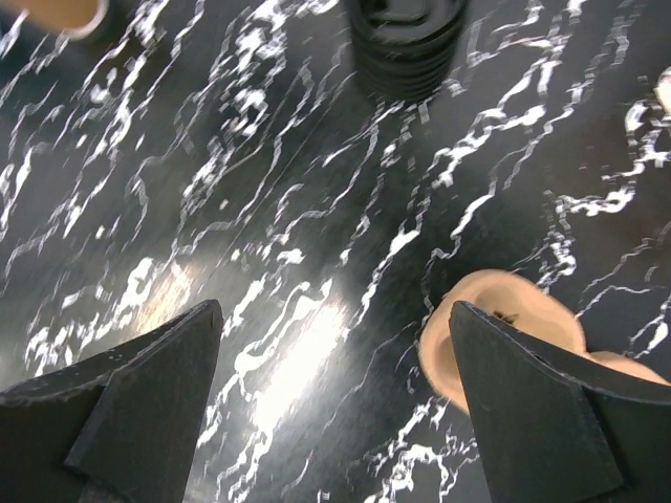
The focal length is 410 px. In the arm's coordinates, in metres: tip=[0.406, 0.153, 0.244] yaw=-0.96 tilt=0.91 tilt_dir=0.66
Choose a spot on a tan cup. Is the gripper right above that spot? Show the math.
Tan cup: at (506, 296)
Where the gripper would land: (351, 285)
Gap right in the picture ≈ 0.119 m
Gap up in the picture ≈ -0.005 m
Picture right, in the arm's axes = (cos(yaw), sin(yaw)) = (cos(-0.96), sin(-0.96)) = (0.574, -0.819)
Picture up, in the arm's axes = (-sin(yaw), cos(yaw)) = (0.819, 0.574)
Move = gap right × picture right + gap up × picture up = 0.119 × (0.574, -0.819) + (-0.005) × (0.819, 0.574) = (0.064, -0.100) m
New position = tip + move = (0.406, 0.153) + (0.064, -0.100) = (0.470, 0.053) m
Distance to move = √(0.064² + (-0.100)²) = 0.119 m
Lined up (within 0.02 m)? 0.119 ≥ 0.02, so no
